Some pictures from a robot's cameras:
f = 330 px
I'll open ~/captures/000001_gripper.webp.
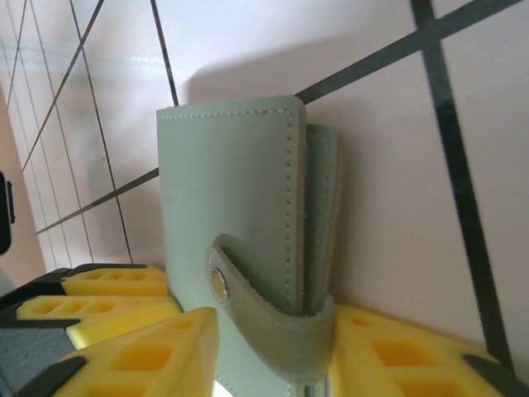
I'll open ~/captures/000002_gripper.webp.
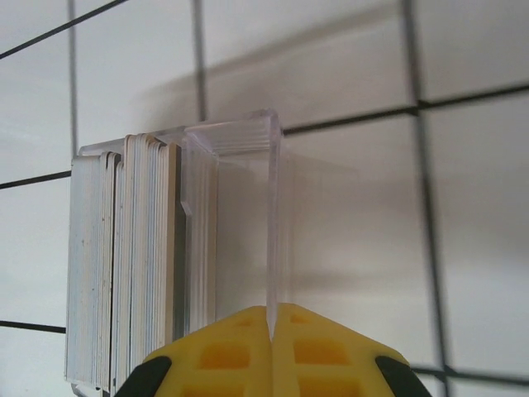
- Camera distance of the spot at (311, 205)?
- The image puts the spot at (311, 205) at a depth of 14.2 cm.
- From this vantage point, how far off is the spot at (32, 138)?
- Along the camera's viewing axis, the spot at (32, 138) is 22.7 cm out.
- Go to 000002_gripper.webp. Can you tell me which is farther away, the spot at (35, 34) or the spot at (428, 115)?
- Seen from the camera, of the spot at (35, 34) and the spot at (428, 115) the further one is the spot at (35, 34).
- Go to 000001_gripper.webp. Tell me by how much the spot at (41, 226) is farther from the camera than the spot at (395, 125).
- Relative to the spot at (395, 125), the spot at (41, 226) is further back by 40.0 cm.
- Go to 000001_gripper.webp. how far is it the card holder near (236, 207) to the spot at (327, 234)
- distance from the card holder near (236, 207) to the spot at (327, 234) is roughly 2.6 cm
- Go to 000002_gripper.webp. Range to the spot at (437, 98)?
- The camera is separated from the spot at (437, 98) by 12.3 cm.
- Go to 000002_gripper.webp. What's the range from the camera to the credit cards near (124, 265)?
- The z-distance from the camera to the credit cards near (124, 265) is 11.8 cm.
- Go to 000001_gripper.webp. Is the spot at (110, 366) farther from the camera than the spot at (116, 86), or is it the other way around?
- Given the spot at (110, 366) and the spot at (116, 86), the farther one from the lens is the spot at (116, 86).
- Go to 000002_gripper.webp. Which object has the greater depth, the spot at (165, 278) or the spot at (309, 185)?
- Of the spot at (165, 278) and the spot at (309, 185), the one sitting further away is the spot at (309, 185).
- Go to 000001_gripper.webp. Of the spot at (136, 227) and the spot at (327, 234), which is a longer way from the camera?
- Of the pair the spot at (136, 227) and the spot at (327, 234), the one farther out is the spot at (136, 227).
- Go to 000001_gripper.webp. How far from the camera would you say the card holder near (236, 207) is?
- The card holder near (236, 207) has a depth from the camera of 8.9 cm.
